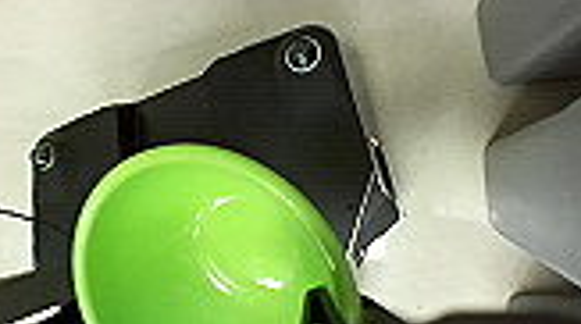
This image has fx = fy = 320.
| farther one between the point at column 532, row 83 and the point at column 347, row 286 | point at column 532, row 83 |
